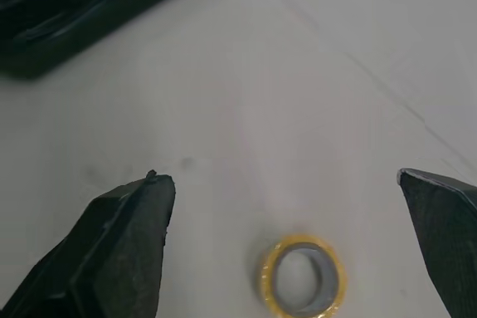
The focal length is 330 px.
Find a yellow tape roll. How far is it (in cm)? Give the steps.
Pixel: (295, 241)
Edge pixels: (263, 299), (339, 261)
Apparent size = √((339 − 263)² + (299 − 261)²) = 85 px
Physical size ≈ 4.6 cm
Distance from the camera = focal length × physical size ÷ apparent size = 330 × 4.6 ÷ 85 = 17.9 cm
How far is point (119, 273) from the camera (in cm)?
6.1
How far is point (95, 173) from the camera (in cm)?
17.7
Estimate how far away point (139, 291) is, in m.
0.069
